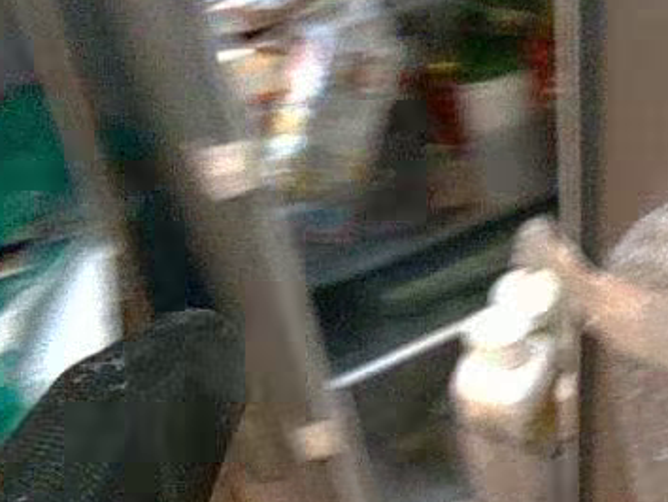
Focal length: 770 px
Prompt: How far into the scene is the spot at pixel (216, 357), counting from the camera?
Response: 94 mm

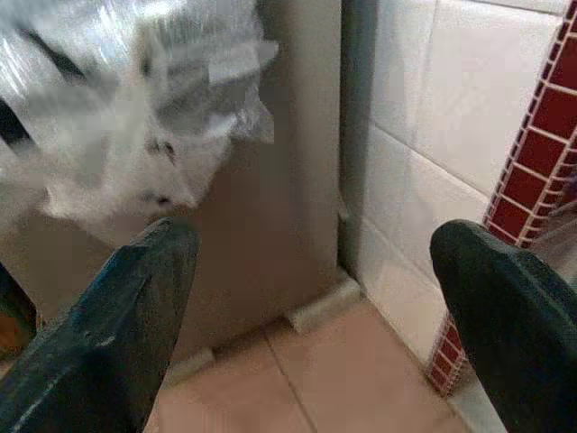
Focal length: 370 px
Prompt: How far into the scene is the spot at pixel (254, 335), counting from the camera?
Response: 881 mm

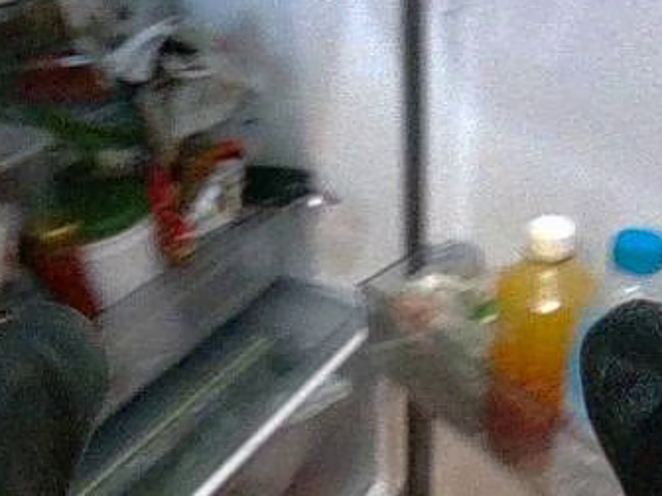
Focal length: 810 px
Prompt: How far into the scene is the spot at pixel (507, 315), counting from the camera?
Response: 506 mm

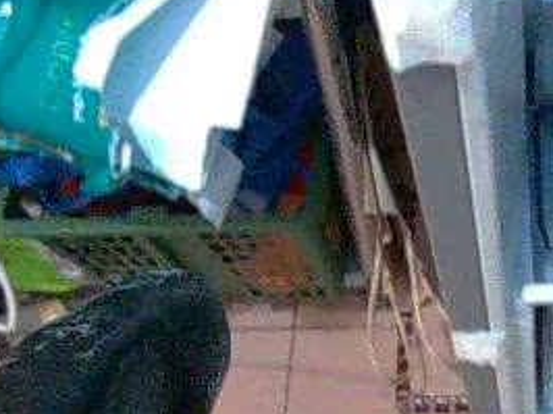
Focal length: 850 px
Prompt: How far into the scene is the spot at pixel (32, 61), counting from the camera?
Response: 504 mm

